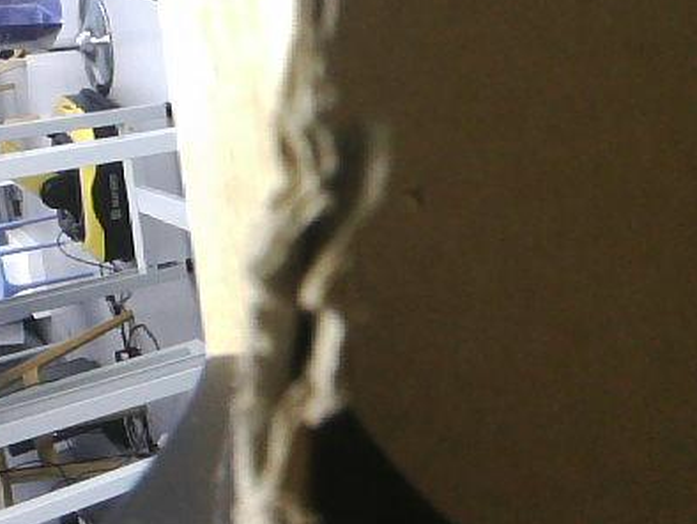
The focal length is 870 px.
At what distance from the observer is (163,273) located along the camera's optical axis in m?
3.072

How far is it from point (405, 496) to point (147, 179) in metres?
3.038

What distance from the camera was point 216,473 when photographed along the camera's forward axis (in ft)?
0.283

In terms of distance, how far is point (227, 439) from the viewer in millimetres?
92

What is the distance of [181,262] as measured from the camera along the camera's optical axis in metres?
3.073

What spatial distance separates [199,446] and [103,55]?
3.394 meters

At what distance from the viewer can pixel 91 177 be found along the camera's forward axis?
10.614 feet

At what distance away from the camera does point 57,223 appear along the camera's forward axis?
3.883 metres

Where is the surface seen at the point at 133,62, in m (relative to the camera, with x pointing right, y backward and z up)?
(-0.766, -3.030, 0.712)

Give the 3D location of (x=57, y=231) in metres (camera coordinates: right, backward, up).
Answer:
(-1.329, -3.904, 0.137)

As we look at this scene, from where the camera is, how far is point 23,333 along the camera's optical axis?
4.052 meters

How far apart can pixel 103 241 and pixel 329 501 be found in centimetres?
337.1

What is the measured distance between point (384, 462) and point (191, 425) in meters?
0.021

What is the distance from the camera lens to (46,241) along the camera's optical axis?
3899mm

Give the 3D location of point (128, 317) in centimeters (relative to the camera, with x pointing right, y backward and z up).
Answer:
(-88.2, -347.5, -22.6)

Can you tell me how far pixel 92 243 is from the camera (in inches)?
132.32
